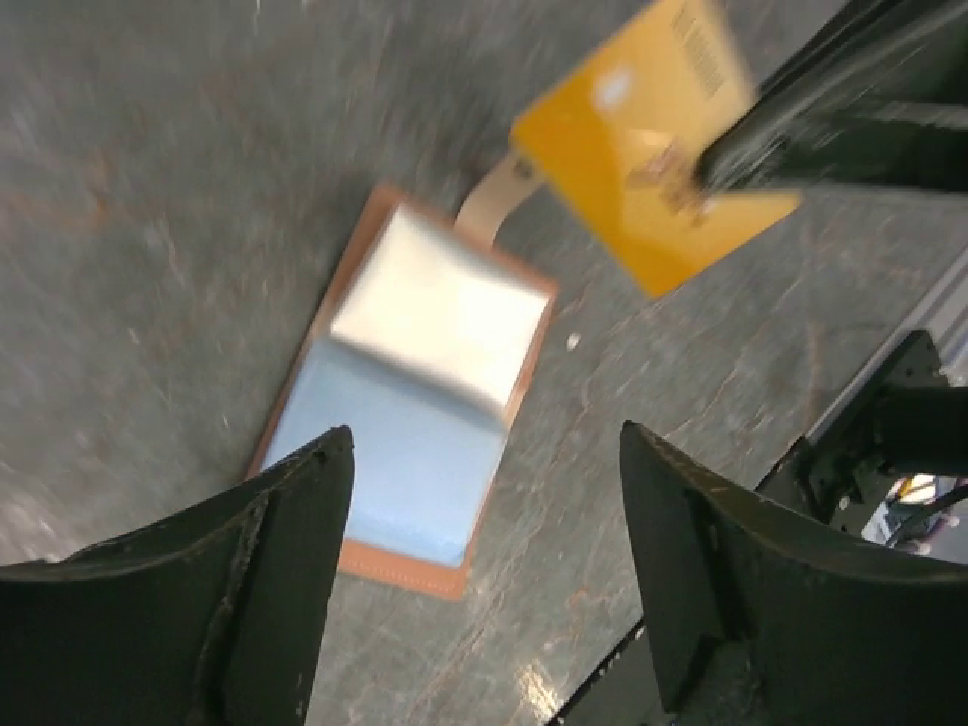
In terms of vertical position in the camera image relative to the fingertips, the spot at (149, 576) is further down.
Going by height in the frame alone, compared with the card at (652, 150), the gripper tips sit lower.
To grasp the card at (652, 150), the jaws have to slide right.
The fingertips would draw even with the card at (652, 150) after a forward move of 6.6 cm.
